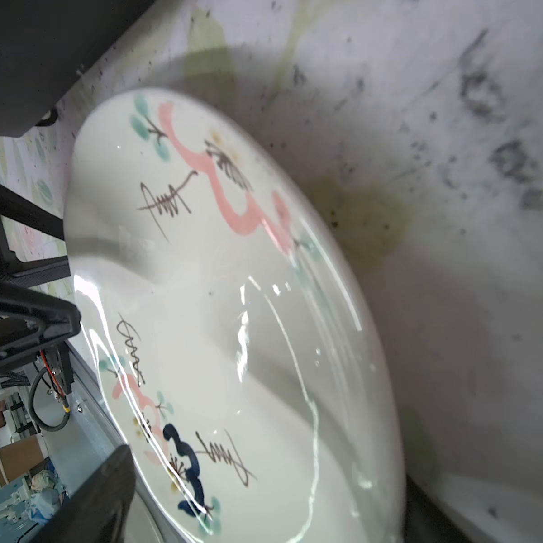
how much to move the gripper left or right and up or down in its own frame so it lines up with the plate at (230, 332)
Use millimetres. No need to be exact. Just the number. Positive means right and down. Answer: (-5, -22)
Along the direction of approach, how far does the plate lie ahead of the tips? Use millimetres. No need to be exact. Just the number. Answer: 34
